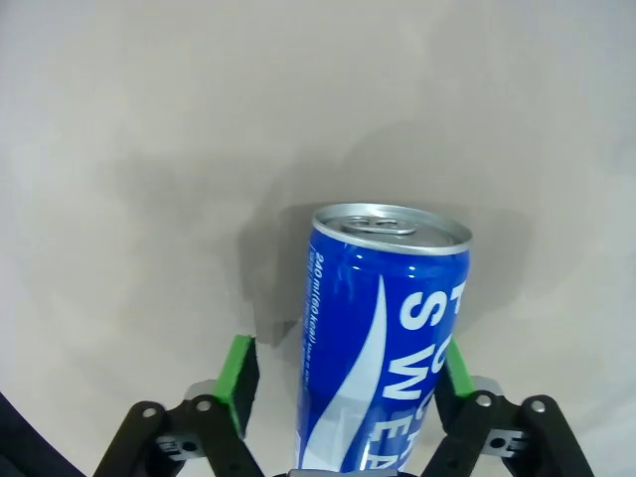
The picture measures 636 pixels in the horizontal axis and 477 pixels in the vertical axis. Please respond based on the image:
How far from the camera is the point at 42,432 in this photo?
21.7cm

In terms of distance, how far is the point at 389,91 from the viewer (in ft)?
0.403

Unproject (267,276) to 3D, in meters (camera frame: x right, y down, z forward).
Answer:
(-0.021, 0.013, 0.149)

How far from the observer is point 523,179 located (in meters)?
0.127

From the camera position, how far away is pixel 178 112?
0.131 meters

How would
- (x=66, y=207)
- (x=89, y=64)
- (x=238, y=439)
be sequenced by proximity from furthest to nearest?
(x=66, y=207) → (x=89, y=64) → (x=238, y=439)

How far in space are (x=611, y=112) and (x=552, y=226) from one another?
62mm

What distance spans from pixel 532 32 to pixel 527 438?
0.146m

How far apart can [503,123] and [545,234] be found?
51mm

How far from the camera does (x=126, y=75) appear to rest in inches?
5.00

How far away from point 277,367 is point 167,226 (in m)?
0.082

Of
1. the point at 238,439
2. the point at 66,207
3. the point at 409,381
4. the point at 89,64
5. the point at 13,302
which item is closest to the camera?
the point at 238,439

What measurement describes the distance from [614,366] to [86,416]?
34.4 cm

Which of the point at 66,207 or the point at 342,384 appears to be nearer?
the point at 342,384

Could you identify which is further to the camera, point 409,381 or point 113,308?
point 113,308

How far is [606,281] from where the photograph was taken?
0.137 m

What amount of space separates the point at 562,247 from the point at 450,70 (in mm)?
91

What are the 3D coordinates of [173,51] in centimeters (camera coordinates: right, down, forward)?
(-5.8, -7.8, 12.3)

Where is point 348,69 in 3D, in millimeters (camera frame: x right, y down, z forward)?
(11, -64, 121)

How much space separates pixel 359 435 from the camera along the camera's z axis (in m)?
0.107

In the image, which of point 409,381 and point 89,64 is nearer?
point 409,381

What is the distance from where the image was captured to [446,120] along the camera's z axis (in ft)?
0.406

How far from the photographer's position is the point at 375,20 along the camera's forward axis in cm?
11.4
